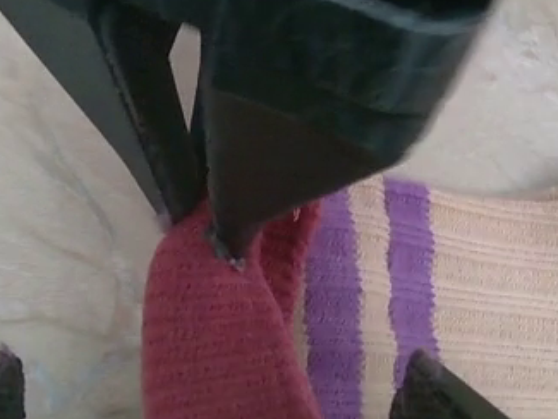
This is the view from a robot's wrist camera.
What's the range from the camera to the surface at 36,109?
Close to 15.0 cm.
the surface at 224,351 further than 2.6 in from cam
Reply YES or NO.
YES
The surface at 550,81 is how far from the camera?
Depth: 21.2 cm.
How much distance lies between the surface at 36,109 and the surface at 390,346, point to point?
About 9.9 cm.
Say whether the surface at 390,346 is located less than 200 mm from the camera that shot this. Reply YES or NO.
YES
